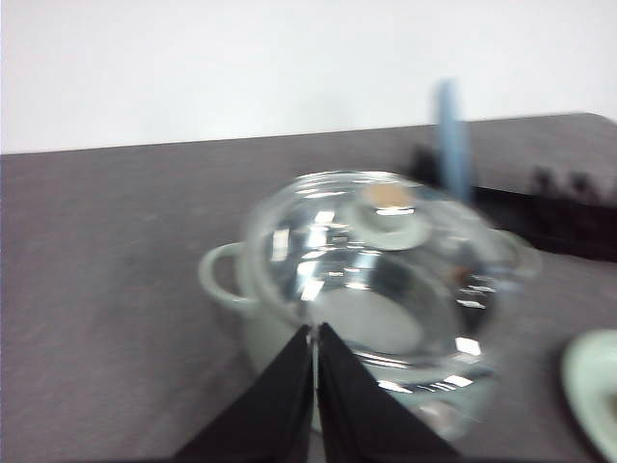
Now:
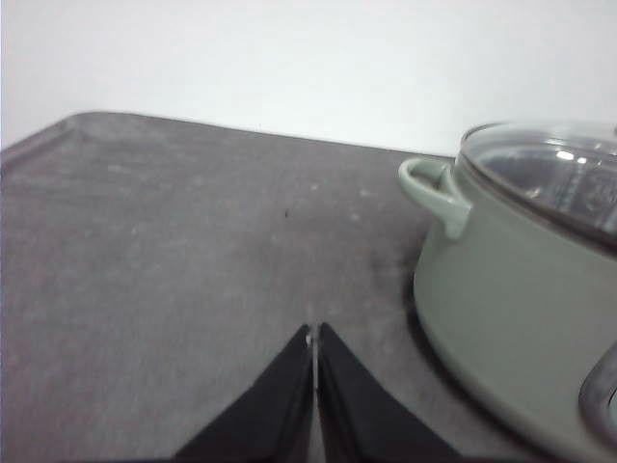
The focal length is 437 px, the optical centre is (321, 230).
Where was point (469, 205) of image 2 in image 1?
[256, 300]
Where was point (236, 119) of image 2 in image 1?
[51, 141]
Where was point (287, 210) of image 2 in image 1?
[131, 256]
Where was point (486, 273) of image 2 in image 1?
[275, 344]
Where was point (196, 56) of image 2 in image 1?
out of view
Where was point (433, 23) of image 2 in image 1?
[226, 22]
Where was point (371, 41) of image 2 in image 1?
[170, 47]
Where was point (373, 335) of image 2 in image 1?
[221, 370]
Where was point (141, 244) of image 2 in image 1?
[3, 345]
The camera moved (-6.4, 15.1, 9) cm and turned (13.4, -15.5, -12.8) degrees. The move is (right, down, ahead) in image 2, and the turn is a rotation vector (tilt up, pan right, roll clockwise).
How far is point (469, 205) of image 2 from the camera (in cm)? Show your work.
Same point in image 1: (256, 300)
Lens distortion: small
Corrected for the turn = (256, 300) rotated by (-13.4, 15.5, 12.8) degrees = (347, 406)
Shift in y = 406 − 205 = 201 px
Pixels from centre = 406 − 230 = 176 px
Depth = (focal length × move down − pixels from centre × move ahead) / shift = (437 × 15.1 − 176 × 9) / 201 = (6598.7 − 1584) / 201 = 5014.7 / 201 = 24.9 cm
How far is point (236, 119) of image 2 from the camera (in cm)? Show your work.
Same point in image 1: (51, 141)
Lens distortion: small
Corrected for the turn = (51, 141) rotated by (-13.4, 15.5, 12.8) degrees = (210, 211)
Shift in y = 211 − 119 = 92 px
Pixels from centre = 211 − 230 = -19 px
Depth = (focal length × move down − pixels from centre × move ahead) / shift = (437 × 15.1 − (-19) × 9) / 92 = (6598.7 − (-171)) / 92 = 6769.7 / 92 = 73.6 cm
